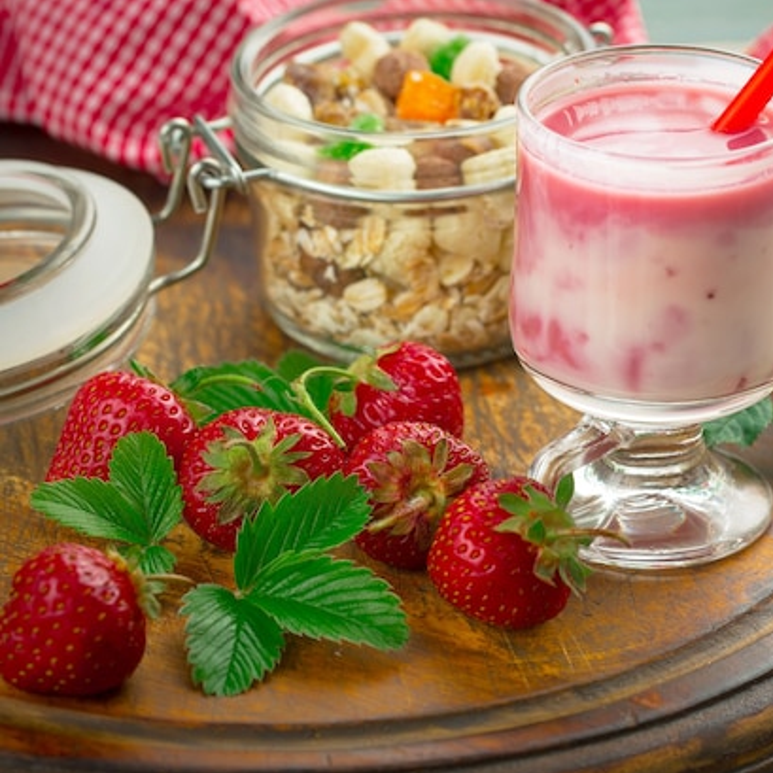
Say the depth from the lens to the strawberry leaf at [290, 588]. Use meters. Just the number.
0.584
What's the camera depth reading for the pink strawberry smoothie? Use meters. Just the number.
0.590
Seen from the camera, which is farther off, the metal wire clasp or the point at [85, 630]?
metal wire clasp
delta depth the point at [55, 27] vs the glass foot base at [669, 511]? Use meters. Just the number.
0.195
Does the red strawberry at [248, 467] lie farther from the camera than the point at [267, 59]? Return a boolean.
False
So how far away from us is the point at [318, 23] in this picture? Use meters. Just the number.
0.755
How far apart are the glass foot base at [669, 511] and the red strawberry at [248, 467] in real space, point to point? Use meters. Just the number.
0.109
